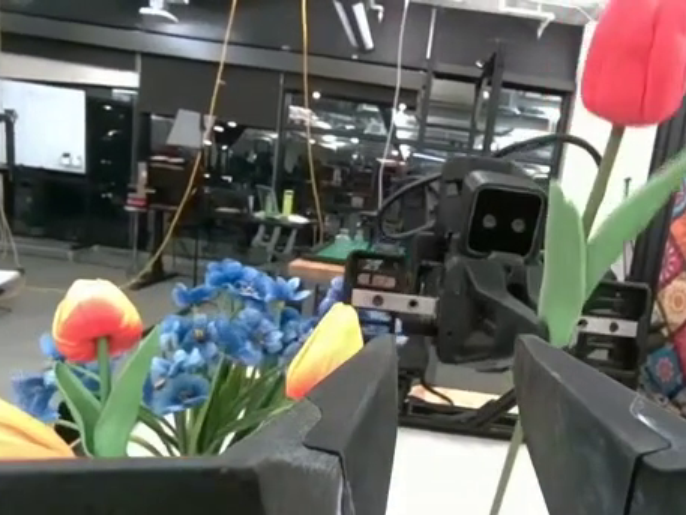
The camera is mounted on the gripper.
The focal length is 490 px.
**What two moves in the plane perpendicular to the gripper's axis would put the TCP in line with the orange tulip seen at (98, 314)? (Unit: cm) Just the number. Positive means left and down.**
(+15.9, +4.0)

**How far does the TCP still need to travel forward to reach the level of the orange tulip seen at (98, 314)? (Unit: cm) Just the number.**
11.1

